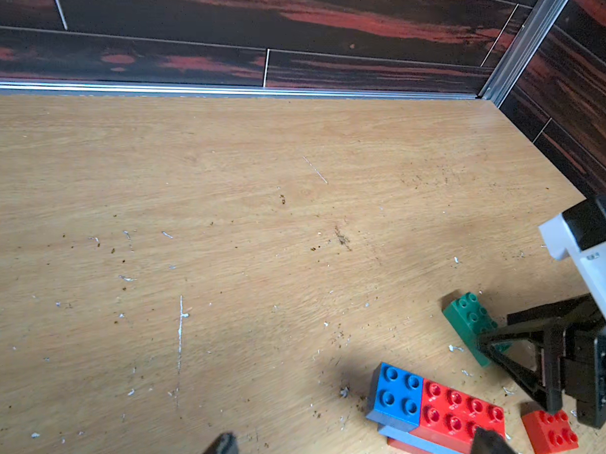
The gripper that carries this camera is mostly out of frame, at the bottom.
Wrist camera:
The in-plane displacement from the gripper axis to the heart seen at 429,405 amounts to 5.4 centimeters right and 9.6 centimeters down.
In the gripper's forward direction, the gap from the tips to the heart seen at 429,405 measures 9.7 centimeters.
